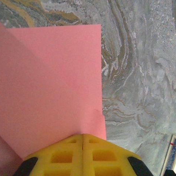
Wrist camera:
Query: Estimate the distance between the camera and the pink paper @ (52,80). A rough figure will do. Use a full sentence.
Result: Seen from the camera, the pink paper @ (52,80) lies at a depth of 68 millimetres.
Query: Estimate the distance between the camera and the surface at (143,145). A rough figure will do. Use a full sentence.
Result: The depth of the surface at (143,145) is 185 millimetres.
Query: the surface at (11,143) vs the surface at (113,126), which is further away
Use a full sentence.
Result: Of the two, the surface at (11,143) and the surface at (113,126), the farther is the surface at (113,126).
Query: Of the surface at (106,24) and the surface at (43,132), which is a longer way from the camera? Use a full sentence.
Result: Between the surface at (106,24) and the surface at (43,132), the greater distance from the camera belongs to the surface at (106,24).
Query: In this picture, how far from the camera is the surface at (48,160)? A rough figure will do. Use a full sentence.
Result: In this image, the depth of the surface at (48,160) is roughly 61 millimetres.
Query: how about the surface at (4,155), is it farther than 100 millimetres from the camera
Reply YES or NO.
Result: NO
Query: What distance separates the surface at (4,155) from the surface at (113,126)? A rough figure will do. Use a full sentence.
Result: The surface at (4,155) and the surface at (113,126) sit about 84 millimetres from each other.
